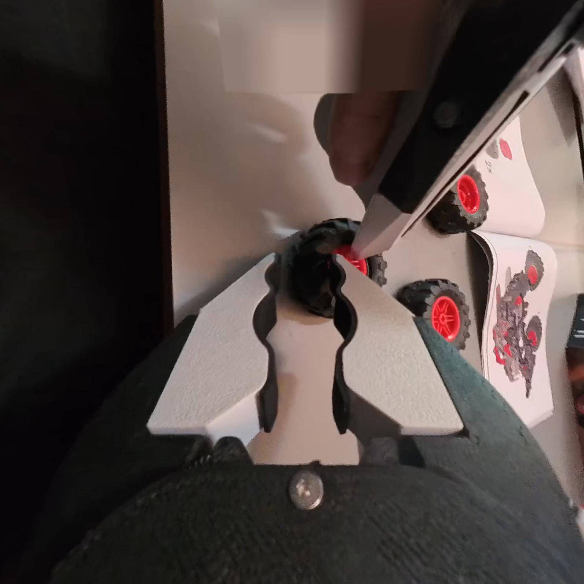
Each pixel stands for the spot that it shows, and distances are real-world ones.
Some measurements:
[INFO] line length point 28,356 to point 195,407: 3.4 inches
[INFO] distance camera to point 28,356: 4.5 inches
[INFO] point 233,269 depth beyond point 195,407: 3.2 inches
[INFO] est. distance point 426,281 to point 233,269: 5.1 inches
[INFO] point 426,281 observed depth: 7.8 inches
[INFO] distance camera to point 241,532: 1.8 inches
